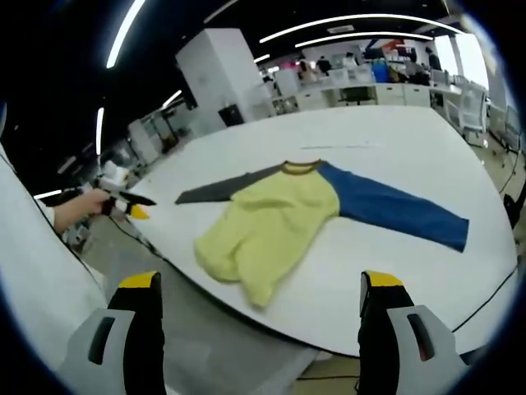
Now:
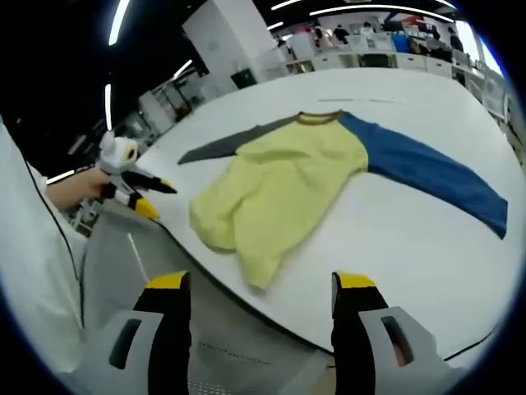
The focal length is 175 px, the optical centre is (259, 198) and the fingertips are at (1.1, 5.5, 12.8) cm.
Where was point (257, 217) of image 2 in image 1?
[254, 256]
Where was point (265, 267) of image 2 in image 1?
[264, 291]
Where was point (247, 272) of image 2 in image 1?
[250, 297]
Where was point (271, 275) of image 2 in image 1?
[269, 297]
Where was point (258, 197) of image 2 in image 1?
[253, 240]
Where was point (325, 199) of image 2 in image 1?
[305, 241]
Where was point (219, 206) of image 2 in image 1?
[221, 247]
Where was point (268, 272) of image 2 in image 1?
[266, 295]
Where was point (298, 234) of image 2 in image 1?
[286, 267]
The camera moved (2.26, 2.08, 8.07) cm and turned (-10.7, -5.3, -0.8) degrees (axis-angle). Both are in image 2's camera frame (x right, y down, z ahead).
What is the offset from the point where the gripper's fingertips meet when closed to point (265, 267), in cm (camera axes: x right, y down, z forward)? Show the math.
Same point in image 1: (264, 291)
Lens distortion: too large to triangulate
Depth ≈ 18.1 cm
Right of the camera ≈ 0.6 cm
Down from the camera ≈ 7.5 cm
Offset = (right, down, depth) − fingertips = (0.6, 7.5, 18.1) − (1.1, 5.5, 12.8) = (-0.5, 2.0, 5.3) cm
Between the fingers? no
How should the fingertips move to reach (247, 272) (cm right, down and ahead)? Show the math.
Same point in image 1: (250, 297)
Lens distortion: large, but it has little effect on this depth
Corrected for the turn = (250, 297) rotated by (10.7, 5.3, 0.8) degrees = (265, 257)
Parallax in x = 265 − 247 = 18 px
Pixels from centre = 265 − 259 = 6 px
Depth = (focal length × move right − pixels from centre × move ahead) ÷ parallax = (175 × 2.26 − 6 × 8.07) ÷ 18 = (395.5 − 48.42) ÷ 18 = 347.08 ÷ 18 = 19.3 cm
Right of the camera ≈ -1.4 cm
Down from the camera ≈ 8.8 cm
Offset = (right, down, depth) − fingertips = (-1.4, 8.8, 19.3) − (1.1, 5.5, 12.8) = (-2.5, 3.3, 6.5) cm
Between the fingers? no
